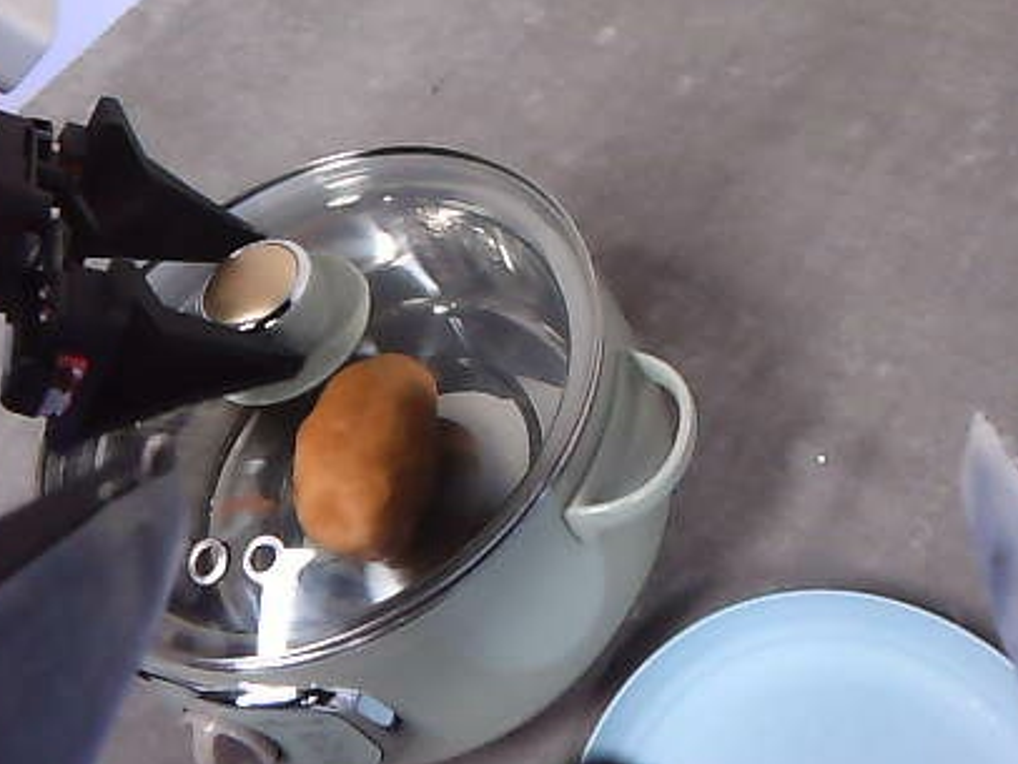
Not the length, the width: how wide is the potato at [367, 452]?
I'd estimate 0.063 m.
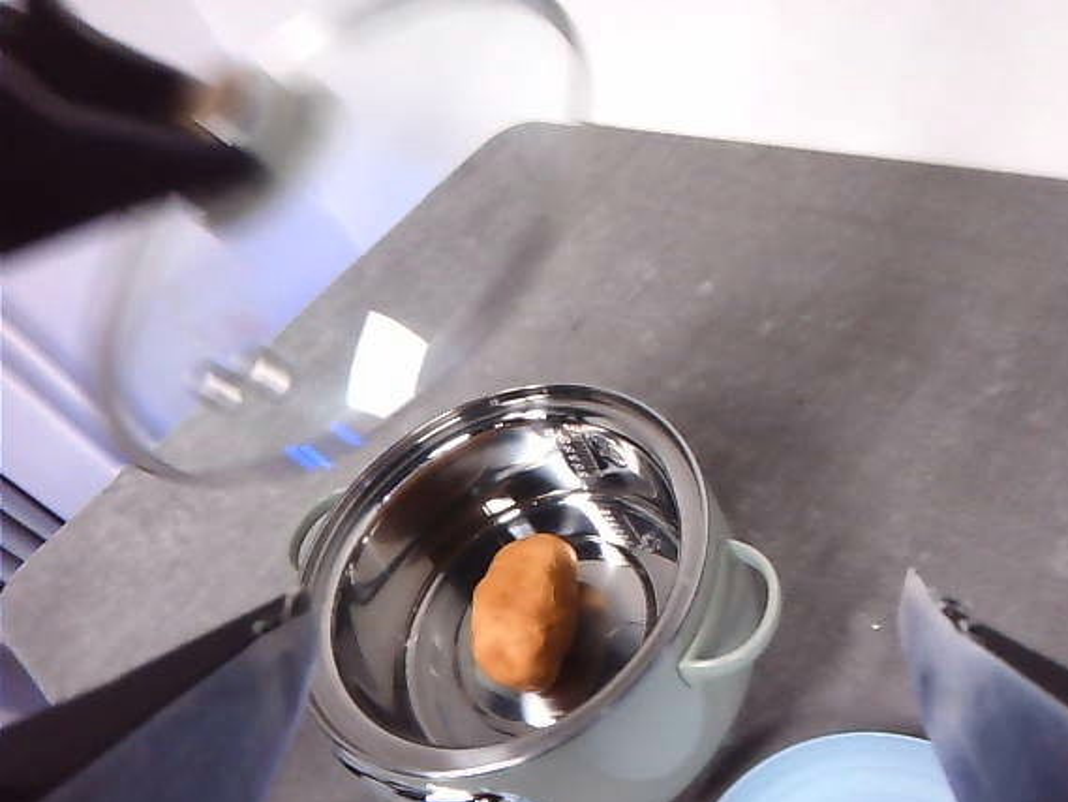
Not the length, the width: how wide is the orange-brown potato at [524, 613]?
I'd estimate 0.061 m.
